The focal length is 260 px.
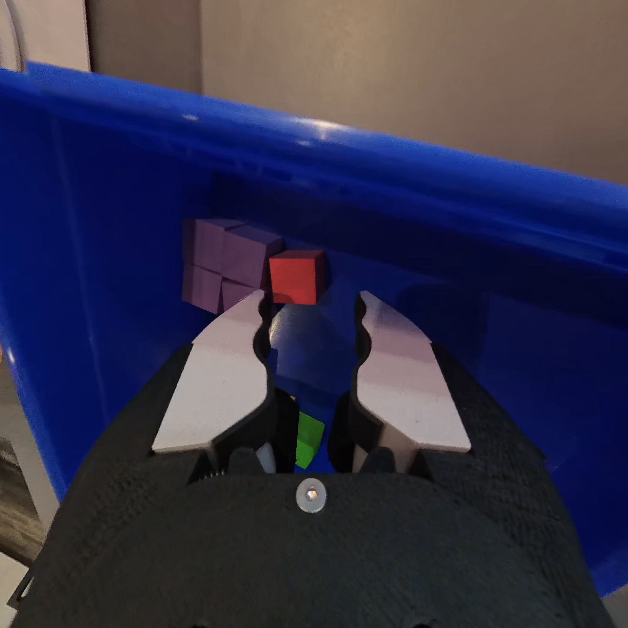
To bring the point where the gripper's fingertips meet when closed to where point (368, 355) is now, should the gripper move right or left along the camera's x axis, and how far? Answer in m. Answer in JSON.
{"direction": "right", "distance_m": 0.019}

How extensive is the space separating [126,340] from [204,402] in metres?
0.096

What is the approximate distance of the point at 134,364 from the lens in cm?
14.9

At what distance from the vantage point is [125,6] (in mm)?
133

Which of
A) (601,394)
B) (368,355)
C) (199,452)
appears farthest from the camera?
(601,394)

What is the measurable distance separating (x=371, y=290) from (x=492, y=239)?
64 mm

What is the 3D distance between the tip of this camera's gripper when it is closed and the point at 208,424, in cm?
9.0

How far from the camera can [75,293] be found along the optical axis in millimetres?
107

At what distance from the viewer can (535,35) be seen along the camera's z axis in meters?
0.104

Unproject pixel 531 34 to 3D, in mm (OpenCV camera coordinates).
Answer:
(86, -111, 104)

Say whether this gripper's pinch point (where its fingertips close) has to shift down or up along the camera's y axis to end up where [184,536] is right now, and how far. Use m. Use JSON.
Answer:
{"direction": "down", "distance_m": 0.047}

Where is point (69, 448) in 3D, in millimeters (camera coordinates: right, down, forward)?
(-120, 66, 129)

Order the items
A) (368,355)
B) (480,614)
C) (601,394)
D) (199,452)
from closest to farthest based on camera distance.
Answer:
(480,614), (199,452), (368,355), (601,394)

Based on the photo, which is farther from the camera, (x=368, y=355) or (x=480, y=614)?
(x=368, y=355)

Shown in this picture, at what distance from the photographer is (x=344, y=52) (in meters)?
0.120

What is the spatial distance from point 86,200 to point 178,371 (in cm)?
7.7

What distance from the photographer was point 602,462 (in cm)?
15.1

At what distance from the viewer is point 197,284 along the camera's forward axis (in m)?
0.156

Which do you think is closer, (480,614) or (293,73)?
(480,614)

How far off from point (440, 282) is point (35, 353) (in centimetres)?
18.6

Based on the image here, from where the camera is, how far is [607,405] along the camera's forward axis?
0.493 feet

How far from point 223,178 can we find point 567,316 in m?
0.203

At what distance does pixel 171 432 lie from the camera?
0.064 metres

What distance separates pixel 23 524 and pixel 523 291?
15.091ft

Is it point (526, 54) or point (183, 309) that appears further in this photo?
point (183, 309)

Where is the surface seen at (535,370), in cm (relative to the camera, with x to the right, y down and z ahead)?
(12.9, 3.3, 15.3)

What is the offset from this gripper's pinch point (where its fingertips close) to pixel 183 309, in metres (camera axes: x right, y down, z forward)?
(-0.084, 0.007, 0.027)
